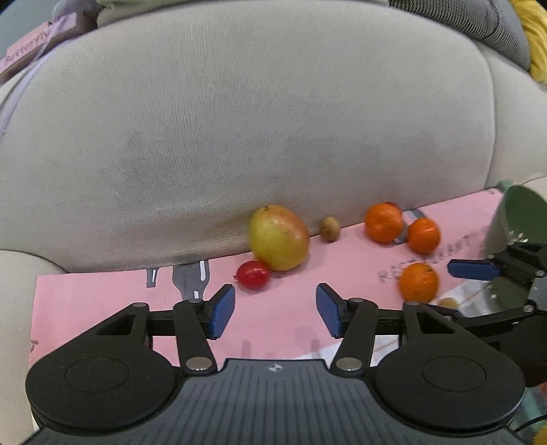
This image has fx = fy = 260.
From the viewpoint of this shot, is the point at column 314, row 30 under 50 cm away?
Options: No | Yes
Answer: Yes
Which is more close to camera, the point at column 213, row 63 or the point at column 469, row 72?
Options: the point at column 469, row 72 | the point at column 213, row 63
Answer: the point at column 213, row 63
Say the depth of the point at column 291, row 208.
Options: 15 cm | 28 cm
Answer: 28 cm
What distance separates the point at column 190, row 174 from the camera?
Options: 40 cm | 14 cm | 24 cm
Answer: 24 cm
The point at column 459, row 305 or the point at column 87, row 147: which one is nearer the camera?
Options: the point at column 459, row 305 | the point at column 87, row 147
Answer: the point at column 87, row 147
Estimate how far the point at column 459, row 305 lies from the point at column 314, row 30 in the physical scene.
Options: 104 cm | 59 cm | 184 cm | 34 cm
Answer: 34 cm
